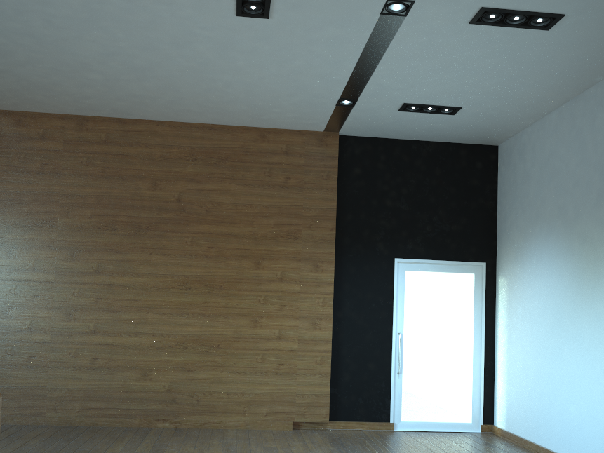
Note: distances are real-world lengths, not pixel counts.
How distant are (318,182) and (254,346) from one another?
219cm

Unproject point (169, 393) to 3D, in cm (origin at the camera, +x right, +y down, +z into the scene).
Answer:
(-158, 200, 729)

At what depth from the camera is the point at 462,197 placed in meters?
8.12

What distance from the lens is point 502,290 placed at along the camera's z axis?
7804 mm

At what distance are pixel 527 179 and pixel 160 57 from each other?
14.3 ft

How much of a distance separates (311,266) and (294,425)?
77.0 inches

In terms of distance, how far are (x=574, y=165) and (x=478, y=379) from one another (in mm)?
2997

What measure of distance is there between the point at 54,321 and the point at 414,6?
17.4 feet

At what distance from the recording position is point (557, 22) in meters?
4.87

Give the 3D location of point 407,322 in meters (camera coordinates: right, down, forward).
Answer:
(1.35, 1.22, 7.85)

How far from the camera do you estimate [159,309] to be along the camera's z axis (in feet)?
24.3

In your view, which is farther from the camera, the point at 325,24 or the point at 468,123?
the point at 468,123

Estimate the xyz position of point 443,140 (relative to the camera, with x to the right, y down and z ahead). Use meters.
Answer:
(1.82, -1.10, 8.13)

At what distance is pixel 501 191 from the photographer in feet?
26.5

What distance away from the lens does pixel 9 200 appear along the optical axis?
7.41 m

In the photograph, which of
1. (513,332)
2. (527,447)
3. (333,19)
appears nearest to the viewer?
(333,19)

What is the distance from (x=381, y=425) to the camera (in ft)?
24.9

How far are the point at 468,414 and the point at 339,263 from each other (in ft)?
8.33

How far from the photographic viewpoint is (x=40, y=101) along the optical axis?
7182 millimetres

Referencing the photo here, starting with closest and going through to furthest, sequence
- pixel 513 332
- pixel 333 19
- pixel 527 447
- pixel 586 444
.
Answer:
pixel 333 19, pixel 586 444, pixel 527 447, pixel 513 332

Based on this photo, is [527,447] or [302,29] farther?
[527,447]

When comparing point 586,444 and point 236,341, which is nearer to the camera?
point 586,444

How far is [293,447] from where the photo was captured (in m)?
6.41
